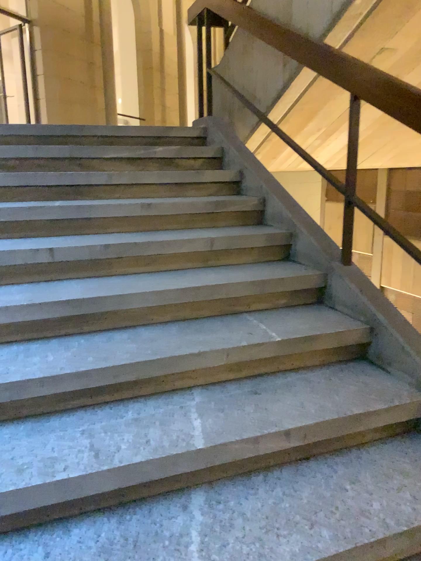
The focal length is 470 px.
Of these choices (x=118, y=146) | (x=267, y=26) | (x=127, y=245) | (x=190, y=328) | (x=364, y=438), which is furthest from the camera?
(x=118, y=146)

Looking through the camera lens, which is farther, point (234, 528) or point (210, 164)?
point (210, 164)

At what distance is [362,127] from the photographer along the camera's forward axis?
3502mm

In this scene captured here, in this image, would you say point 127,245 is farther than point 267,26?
No

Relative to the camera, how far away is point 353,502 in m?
1.30

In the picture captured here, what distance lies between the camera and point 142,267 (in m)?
2.16

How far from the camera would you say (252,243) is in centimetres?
231

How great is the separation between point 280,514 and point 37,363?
87cm

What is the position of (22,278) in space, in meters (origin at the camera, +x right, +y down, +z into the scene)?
(-0.80, 0.02, 1.98)

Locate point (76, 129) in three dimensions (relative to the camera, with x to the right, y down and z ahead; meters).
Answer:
(-0.84, -0.92, 2.96)

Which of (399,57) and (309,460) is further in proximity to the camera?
(399,57)

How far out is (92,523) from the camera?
1238 mm

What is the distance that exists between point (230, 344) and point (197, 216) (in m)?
1.05

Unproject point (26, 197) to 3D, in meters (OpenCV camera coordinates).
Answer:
(-0.94, -0.40, 2.39)

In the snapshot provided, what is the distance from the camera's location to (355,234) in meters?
2.04

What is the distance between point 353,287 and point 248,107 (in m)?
1.45

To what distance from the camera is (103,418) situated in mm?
1469

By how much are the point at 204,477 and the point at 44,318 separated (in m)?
0.83

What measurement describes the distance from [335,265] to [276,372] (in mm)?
610

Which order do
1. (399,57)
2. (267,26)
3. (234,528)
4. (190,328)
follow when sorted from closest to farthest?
1. (234,528)
2. (190,328)
3. (267,26)
4. (399,57)

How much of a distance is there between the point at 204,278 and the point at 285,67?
145 centimetres

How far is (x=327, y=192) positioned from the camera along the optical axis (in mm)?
2330

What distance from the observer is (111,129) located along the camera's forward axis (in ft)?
9.99
